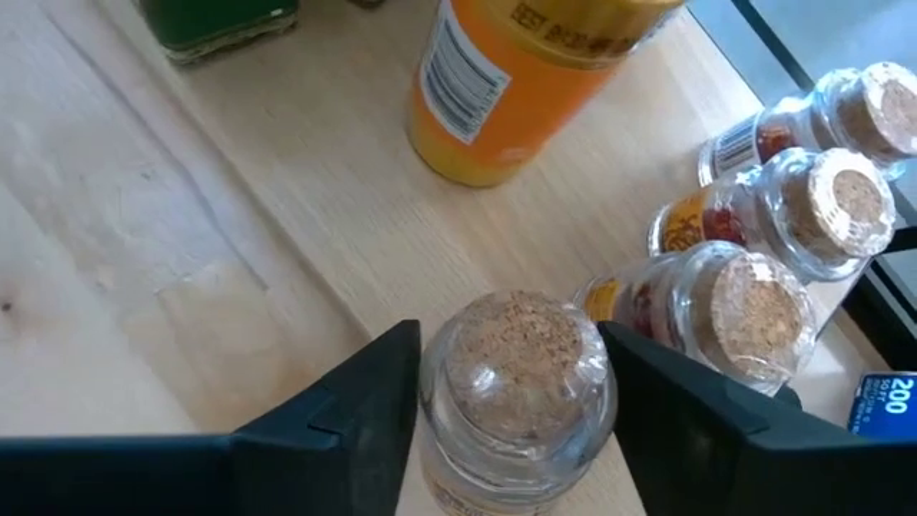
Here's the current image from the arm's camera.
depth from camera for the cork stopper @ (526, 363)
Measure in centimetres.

I'd estimate 8.2 cm.

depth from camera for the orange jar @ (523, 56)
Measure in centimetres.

I'd estimate 12.3 cm.

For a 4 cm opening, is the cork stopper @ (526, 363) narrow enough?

yes

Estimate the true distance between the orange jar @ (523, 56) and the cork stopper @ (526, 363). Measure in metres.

~0.084 m

